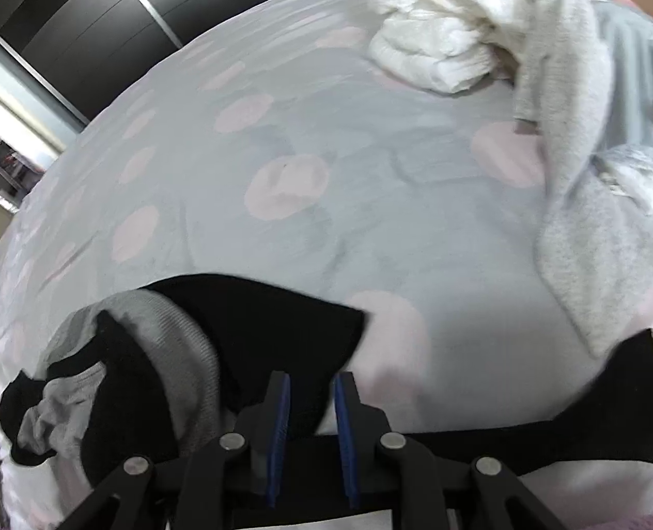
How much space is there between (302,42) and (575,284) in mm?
431

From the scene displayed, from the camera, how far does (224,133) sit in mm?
313

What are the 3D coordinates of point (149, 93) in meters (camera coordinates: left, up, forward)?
(0.350, 0.362, 0.511)

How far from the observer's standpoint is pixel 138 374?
154 millimetres

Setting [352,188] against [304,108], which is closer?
[352,188]

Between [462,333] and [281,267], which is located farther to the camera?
[281,267]

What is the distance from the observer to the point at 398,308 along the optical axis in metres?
0.173

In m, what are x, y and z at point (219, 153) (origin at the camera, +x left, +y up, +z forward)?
(0.106, 0.115, 0.298)

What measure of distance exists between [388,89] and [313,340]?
235mm

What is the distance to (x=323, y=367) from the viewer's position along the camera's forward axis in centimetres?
16.7

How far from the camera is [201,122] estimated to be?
1.135 ft

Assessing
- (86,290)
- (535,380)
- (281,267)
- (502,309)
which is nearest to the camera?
(535,380)

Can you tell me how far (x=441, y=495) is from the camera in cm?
5.3

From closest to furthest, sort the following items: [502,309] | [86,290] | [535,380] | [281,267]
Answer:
1. [535,380]
2. [502,309]
3. [281,267]
4. [86,290]

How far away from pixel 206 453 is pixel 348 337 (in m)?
0.114

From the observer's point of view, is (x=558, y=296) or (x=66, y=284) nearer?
(x=558, y=296)

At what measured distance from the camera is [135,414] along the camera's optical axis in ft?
0.453

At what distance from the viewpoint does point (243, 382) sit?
0.173 m

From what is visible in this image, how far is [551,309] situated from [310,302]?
140 mm

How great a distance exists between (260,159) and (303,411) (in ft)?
0.687

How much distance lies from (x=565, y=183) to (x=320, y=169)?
172mm

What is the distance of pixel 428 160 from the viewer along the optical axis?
8.38 inches

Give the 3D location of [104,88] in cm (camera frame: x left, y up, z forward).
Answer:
(106.6, 92.3, 112.4)
